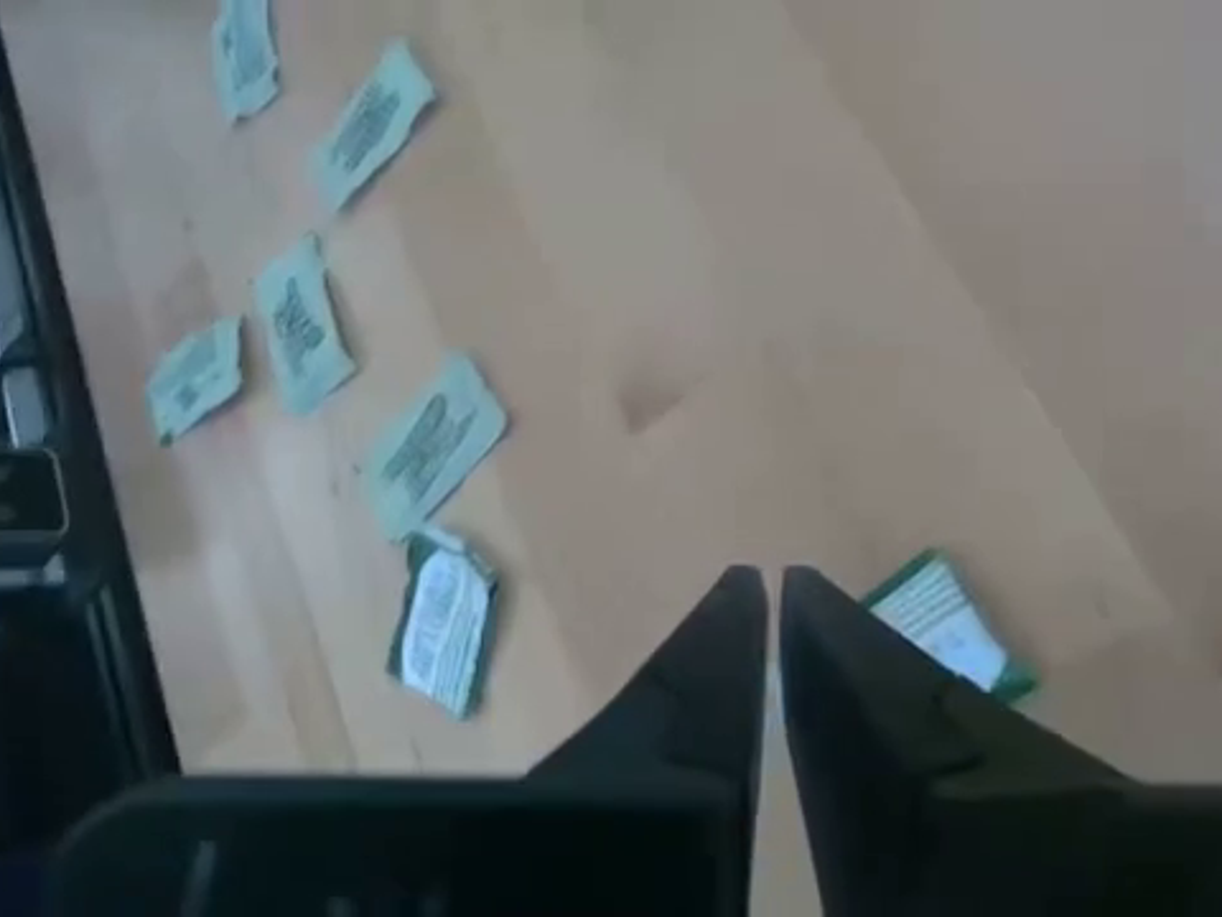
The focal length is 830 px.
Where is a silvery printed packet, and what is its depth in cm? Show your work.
Location: (370, 136)
Opposite edges: (321, 198), (417, 66)
Size in the image = sqrt((417 - 321)**2 + (198 - 66)**2) = 163 px
Actual size ~ 6.0 cm
Distance = focal length * actual size / size in the image = 830 * 6.0 / 163 = 30.6 cm
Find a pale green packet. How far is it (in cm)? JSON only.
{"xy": [314, 368], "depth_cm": 29.5}
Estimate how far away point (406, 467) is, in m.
0.270
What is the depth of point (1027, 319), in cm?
18.3
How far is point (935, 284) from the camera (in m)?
0.193
